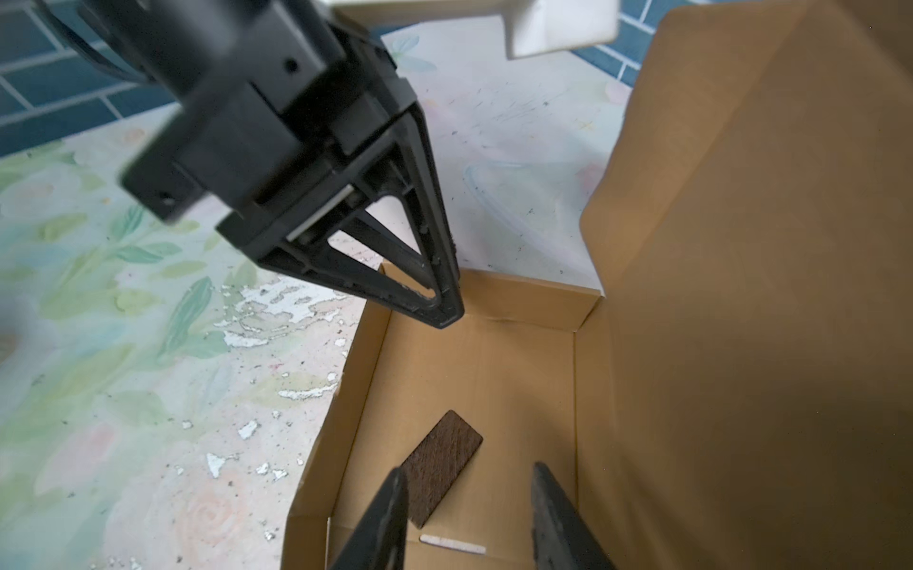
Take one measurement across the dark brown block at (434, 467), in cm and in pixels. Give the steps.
True size ≈ 3.1 cm
Edge pixels: (412, 452), (453, 481)
Size in the image = √((453 − 412)² + (481 − 452)²) = 50 px
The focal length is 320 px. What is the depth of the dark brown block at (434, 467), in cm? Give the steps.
Depth = focal length × true size / size in the image = 320 × 3.1 / 50 = 19.8 cm
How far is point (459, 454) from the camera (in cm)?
21.1
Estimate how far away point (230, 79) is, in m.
0.076
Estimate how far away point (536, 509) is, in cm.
8.6
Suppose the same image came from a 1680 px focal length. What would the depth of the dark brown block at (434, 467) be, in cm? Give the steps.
Depth = focal length × true size / size in the image = 1680 × 3.1 / 50 = 104.2 cm
